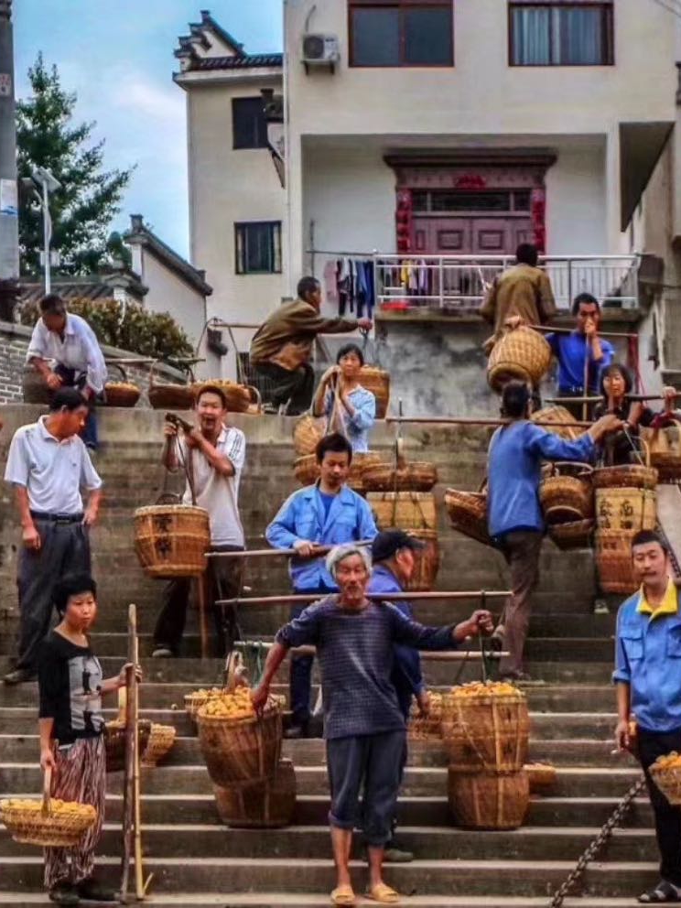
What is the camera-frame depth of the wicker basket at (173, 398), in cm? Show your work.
Edge pixels: (147, 396), (194, 397)
True size across the view ≈ 36.1 cm
Size in the image = sqrt((194 - 147)^2 + (397 - 396)^2) = 47 px
Focal length ≈ 2490 px
Depth = focal length * true size / size in the image = 2490 * 36.1 / 47 = 1912.5 cm
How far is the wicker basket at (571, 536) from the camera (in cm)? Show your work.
Edge pixels: (548, 536), (595, 530)
True size across the view ≈ 28.6 cm
Size in the image = sqrt((595 - 548)^2 + (536 - 530)^2) = 47 px
Depth = focal length * true size / size in the image = 2490 * 28.6 / 47 = 1515.2 cm
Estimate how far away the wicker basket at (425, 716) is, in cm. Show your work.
Edge pixels: (425, 691), (425, 741)
True size across the view ≈ 24.8 cm
Size in the image = 741 - 691 = 50 px
Depth = focal length * true size / size in the image = 2490 * 24.8 / 50 = 1235.0 cm
